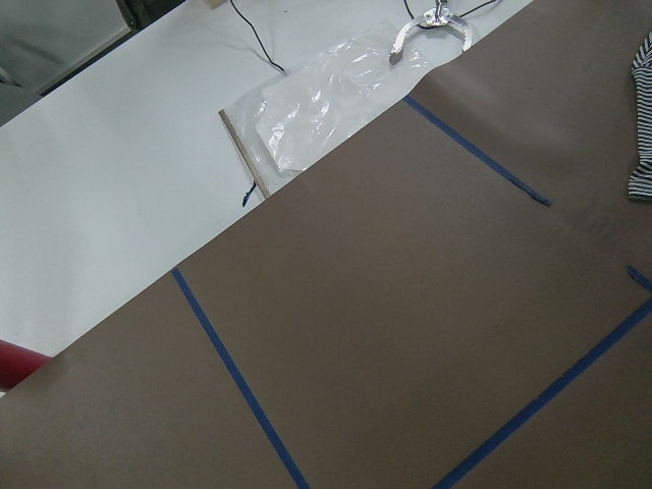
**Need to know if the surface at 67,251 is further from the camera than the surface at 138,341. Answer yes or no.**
Yes

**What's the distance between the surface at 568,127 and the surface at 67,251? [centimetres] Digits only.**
81.0

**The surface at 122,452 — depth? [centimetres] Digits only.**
53.6

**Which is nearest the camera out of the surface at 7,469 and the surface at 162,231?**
surface at 7,469

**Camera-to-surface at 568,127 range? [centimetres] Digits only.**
59.3

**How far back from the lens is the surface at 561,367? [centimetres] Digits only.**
47.2

